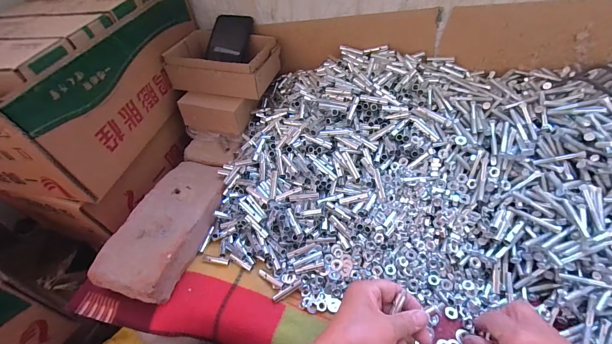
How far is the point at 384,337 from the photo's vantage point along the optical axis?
26.5 cm

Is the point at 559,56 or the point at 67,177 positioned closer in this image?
the point at 67,177

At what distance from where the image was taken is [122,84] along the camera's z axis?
44.6cm

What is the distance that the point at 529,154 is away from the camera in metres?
0.371

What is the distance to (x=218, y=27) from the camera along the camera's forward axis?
1.888 ft

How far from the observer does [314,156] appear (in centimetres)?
44.7

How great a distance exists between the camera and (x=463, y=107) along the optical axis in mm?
425

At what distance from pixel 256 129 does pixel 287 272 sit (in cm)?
26.5

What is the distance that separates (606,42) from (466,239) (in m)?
0.358

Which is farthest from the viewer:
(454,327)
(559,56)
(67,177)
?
(559,56)

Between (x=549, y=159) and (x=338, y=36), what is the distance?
58.7cm

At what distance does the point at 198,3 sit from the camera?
582 mm

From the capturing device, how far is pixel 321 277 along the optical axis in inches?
15.70

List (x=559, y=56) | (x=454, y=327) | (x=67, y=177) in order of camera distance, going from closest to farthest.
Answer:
(x=454, y=327) < (x=67, y=177) < (x=559, y=56)

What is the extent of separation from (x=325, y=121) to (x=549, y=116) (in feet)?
1.024

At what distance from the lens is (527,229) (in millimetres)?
367

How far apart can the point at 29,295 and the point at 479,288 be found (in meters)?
0.645

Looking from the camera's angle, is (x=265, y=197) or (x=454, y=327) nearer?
(x=454, y=327)

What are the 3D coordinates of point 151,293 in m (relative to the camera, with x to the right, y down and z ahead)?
(-0.203, 0.159, 0.376)

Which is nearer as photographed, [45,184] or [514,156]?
[514,156]

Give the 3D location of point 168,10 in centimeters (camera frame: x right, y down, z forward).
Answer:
(-25.4, -29.9, 53.2)

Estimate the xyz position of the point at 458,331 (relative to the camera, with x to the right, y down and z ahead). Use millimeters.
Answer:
(181, 189, 340)

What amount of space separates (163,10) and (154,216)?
14.65 inches
